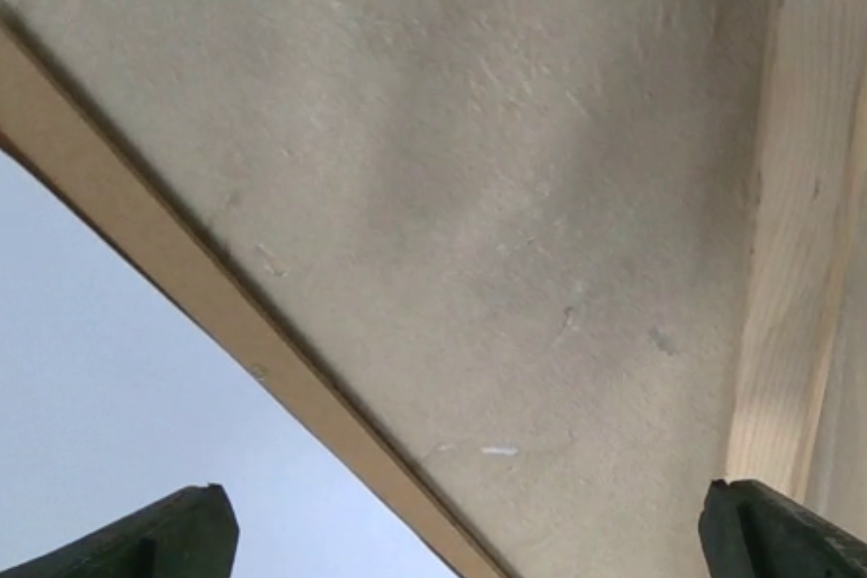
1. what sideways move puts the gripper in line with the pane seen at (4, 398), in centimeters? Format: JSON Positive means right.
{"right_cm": -14.0}
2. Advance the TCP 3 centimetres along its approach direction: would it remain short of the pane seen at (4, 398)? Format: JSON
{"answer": true}
